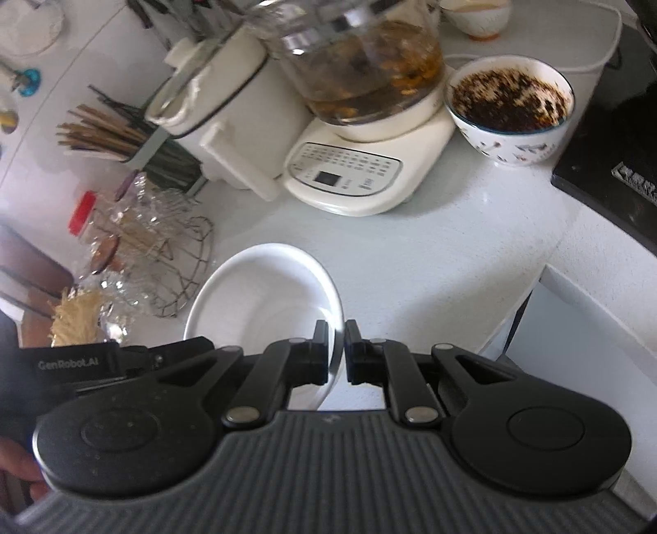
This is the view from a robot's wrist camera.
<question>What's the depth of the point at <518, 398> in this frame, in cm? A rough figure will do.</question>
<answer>approximately 5 cm</answer>
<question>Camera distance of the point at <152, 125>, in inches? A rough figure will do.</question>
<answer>approximately 15 in</answer>
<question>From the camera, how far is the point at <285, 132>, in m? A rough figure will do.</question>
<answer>approximately 0.35 m</answer>
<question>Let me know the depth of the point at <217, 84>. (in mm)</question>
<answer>approximately 268 mm</answer>
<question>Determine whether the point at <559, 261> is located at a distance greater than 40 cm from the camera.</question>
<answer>nope</answer>
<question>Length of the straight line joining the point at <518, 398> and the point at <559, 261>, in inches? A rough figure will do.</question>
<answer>approximately 8 in</answer>
